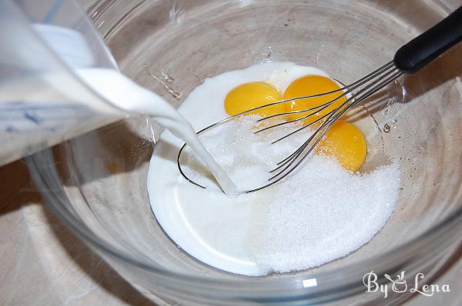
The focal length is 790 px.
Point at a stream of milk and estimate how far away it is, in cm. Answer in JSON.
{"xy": [152, 108], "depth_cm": 40.1}
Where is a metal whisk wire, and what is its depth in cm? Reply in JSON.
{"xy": [325, 120], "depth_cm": 50.1}
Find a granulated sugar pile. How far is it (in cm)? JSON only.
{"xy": [300, 199], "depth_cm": 46.4}
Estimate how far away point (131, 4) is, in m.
0.523
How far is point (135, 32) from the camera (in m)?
0.528
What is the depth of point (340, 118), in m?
0.510
